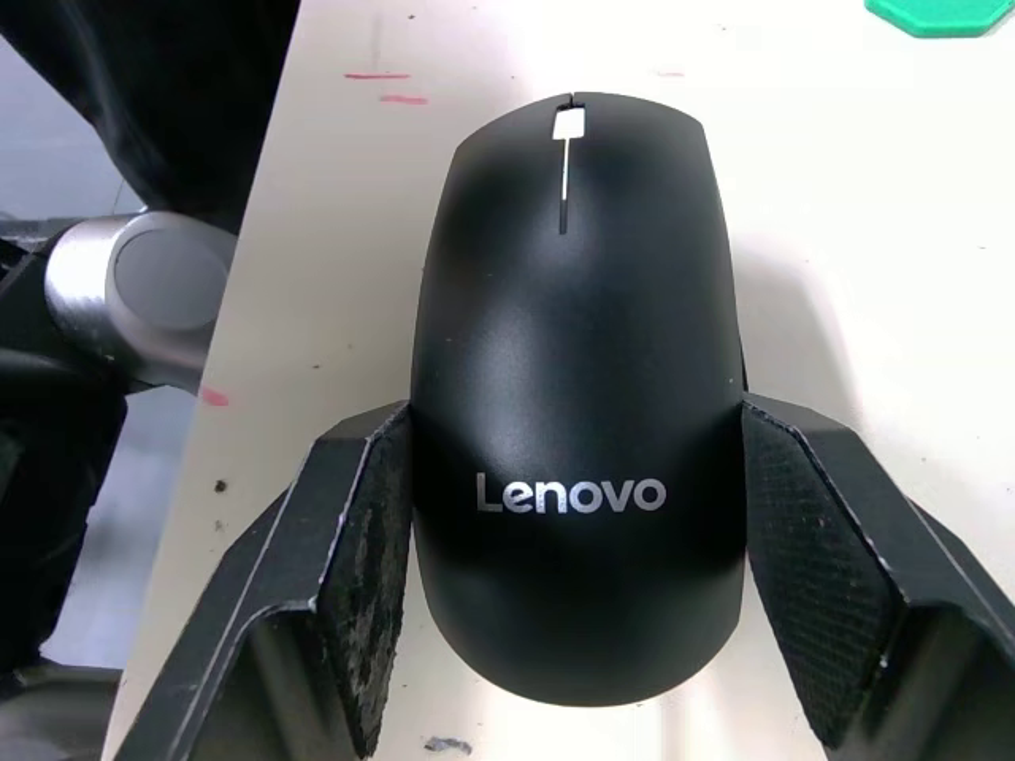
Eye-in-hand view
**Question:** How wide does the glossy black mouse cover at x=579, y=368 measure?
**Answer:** ~2.0 in.

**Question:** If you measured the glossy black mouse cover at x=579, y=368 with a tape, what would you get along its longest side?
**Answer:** ~3.9 in.

